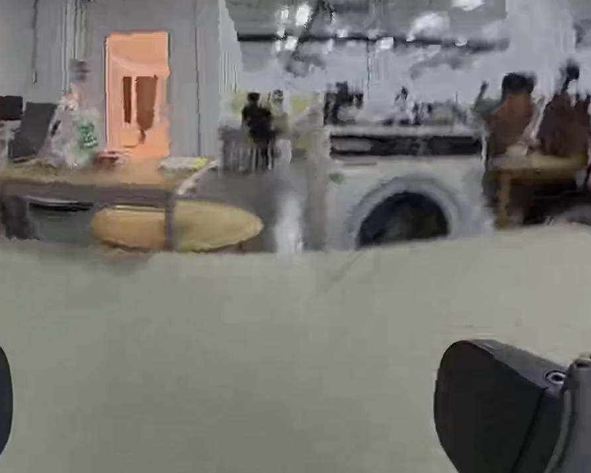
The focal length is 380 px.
Identify whichever of point column 449, row 130 and point column 74, row 458 lies farther from the camera. -> Point column 449, row 130
What is the range offset of point column 36, row 52 behind point column 510, row 145 (feet)? -> Around 9.1 feet
how far away is point column 207, row 68 from the camera in this shot
In feet, please. -> Around 18.3 feet
Which is closer to where the photo was taken from, point column 396, row 20 or point column 110, row 457? -> Point column 110, row 457
How far do you reckon point column 510, row 145 is from point column 74, row 458 (feet)? -> Around 6.3 feet
